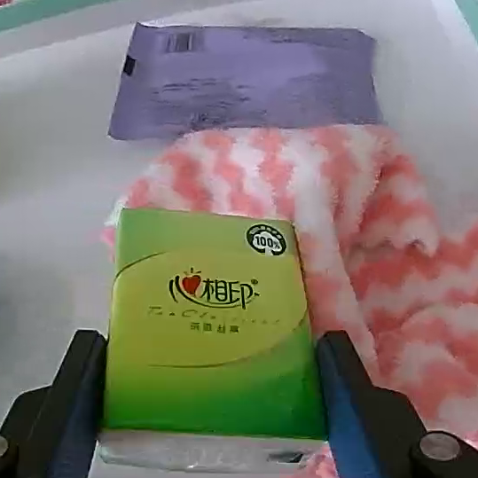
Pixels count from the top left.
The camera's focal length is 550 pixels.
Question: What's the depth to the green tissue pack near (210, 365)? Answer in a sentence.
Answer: Relative to the camera, the green tissue pack near (210, 365) sits at a depth of 4in.

